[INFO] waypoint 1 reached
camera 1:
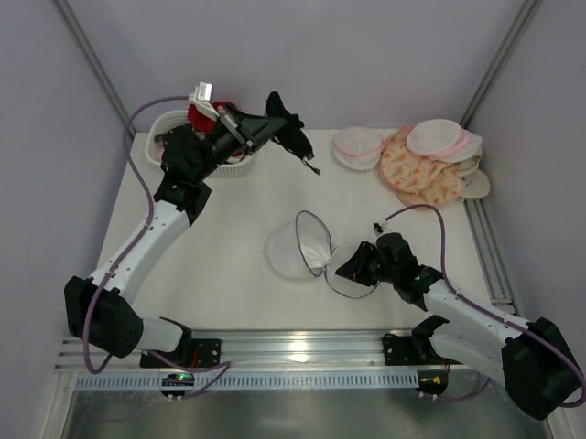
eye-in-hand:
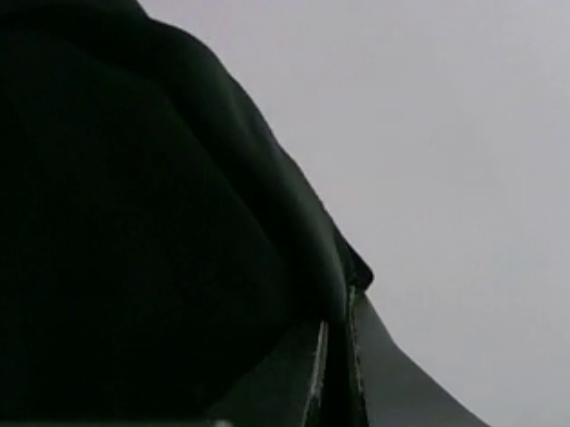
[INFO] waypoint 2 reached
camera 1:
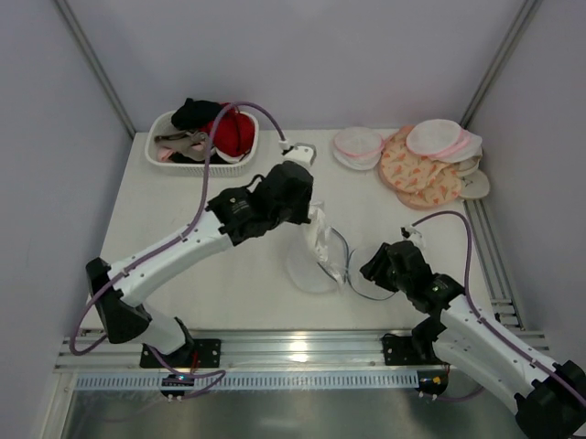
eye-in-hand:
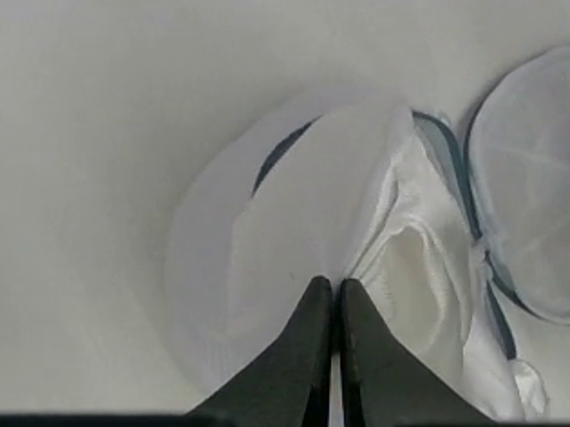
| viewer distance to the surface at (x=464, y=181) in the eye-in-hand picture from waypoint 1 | 751 millimetres |
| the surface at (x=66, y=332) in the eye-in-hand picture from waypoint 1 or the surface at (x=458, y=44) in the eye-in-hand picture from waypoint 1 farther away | the surface at (x=458, y=44) in the eye-in-hand picture from waypoint 1 |
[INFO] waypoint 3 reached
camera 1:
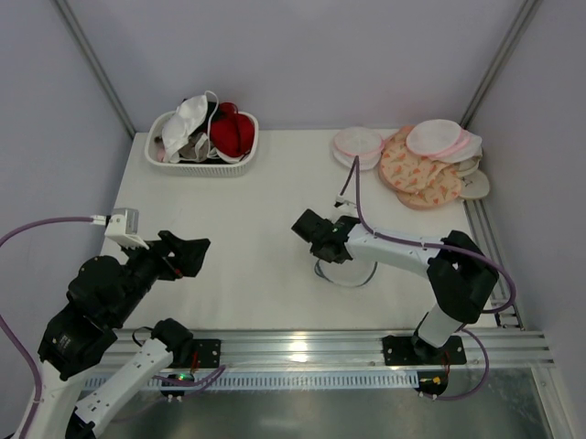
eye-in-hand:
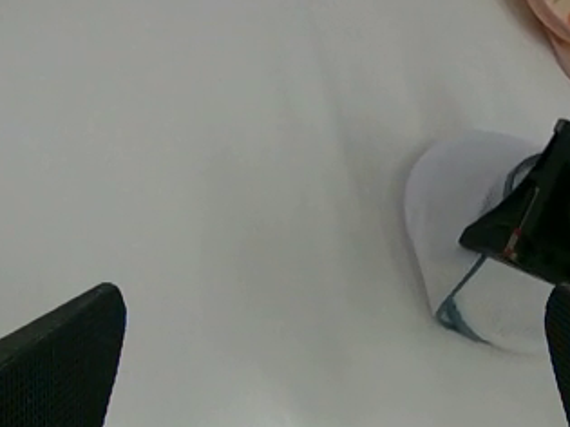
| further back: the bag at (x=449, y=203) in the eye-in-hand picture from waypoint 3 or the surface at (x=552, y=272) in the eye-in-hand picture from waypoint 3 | the bag at (x=449, y=203) in the eye-in-hand picture from waypoint 3 |
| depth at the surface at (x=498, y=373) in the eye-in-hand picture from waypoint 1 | 774 millimetres |
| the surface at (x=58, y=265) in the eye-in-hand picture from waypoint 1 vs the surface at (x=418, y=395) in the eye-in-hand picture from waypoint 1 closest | the surface at (x=418, y=395) in the eye-in-hand picture from waypoint 1 |
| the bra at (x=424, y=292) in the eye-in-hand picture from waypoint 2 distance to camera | 158 millimetres |
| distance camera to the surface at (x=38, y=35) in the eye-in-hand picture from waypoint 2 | 396 millimetres |
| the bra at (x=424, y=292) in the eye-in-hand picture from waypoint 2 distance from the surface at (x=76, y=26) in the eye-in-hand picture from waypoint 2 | 303 millimetres |
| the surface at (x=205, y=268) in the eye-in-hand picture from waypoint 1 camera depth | 151 millimetres |
